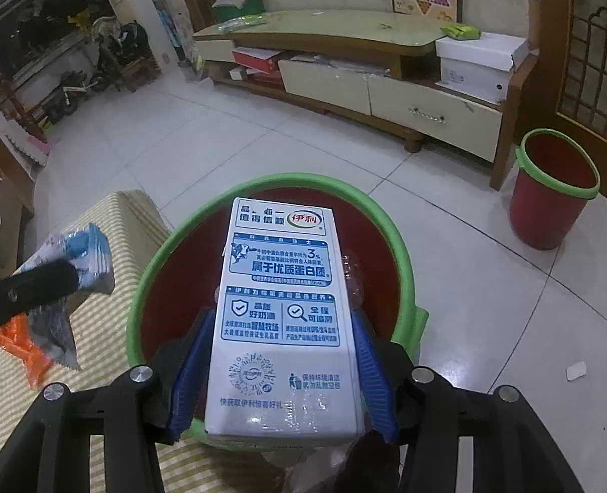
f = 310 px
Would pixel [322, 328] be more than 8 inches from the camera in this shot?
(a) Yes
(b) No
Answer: b
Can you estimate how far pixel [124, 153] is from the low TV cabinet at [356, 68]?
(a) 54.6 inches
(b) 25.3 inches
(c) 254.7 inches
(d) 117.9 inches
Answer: a
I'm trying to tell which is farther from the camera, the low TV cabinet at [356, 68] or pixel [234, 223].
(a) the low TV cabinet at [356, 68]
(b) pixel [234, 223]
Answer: a
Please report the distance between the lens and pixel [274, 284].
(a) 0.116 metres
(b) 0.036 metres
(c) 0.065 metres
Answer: a
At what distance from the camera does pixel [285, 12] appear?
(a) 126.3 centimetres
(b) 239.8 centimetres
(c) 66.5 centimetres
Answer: a
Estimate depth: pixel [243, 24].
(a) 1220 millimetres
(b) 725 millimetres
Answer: a
